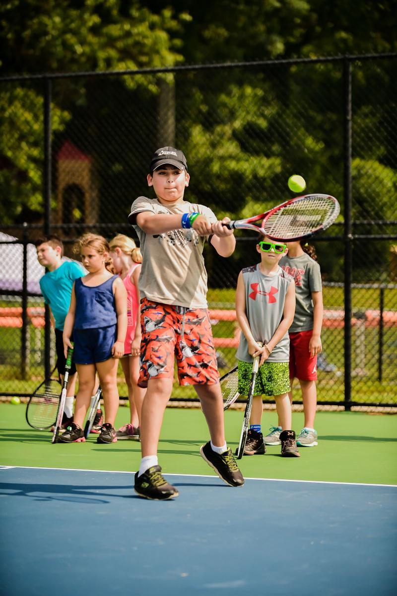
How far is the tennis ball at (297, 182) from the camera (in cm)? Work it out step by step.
Edge pixels: (287, 184), (306, 184)
Physical size ≈ 13.6 cm
Size in the image = 306 − 287 = 19 px
Focal length ≈ 1620 px
Depth = focal length × physical size / size in the image = 1620 × 13.6 / 19 = 1159.6 cm
